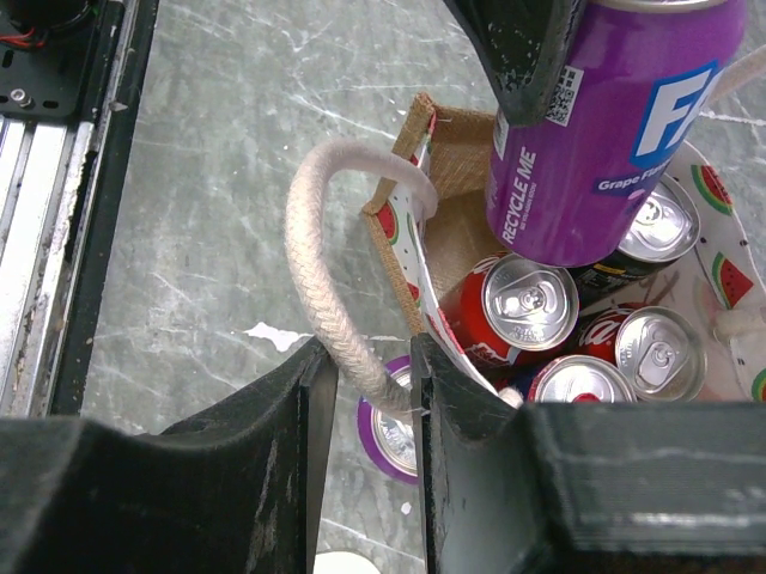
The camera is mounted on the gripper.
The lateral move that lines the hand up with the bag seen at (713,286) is 17.6 centimetres to the right.
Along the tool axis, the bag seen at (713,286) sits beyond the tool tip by 7.6 centimetres.
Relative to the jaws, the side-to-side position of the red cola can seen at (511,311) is 6.5 centimetres to the right.
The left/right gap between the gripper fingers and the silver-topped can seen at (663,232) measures 13.6 centimetres to the right.
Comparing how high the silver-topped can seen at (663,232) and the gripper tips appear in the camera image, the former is higher.
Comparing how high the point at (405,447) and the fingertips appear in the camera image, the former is lower.
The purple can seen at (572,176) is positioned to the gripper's right.
